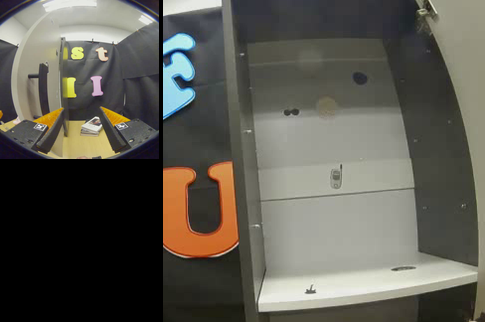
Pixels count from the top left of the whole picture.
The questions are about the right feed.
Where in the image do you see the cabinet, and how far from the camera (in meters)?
[350,168], 0.698 meters

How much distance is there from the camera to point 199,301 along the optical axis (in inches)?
29.97

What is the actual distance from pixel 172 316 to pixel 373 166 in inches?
29.11

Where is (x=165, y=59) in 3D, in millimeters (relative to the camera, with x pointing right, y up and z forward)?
(-515, 416, 943)

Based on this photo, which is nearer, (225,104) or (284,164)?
(284,164)

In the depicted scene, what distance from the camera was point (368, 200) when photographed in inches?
27.26

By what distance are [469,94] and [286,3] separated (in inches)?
14.30

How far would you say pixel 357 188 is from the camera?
693 mm

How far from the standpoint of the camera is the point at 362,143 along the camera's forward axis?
70.9cm

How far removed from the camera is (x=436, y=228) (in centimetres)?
59.6

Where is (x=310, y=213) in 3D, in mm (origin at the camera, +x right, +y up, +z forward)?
(-27, -127, 675)

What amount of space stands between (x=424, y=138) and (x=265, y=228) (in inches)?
15.66

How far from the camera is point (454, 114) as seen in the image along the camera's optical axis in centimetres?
50.1

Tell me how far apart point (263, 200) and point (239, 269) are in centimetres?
28.2

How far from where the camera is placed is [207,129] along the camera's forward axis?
2.879ft

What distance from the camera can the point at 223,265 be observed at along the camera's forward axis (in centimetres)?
78.7

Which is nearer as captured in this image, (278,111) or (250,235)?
(250,235)

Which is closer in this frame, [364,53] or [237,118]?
[237,118]
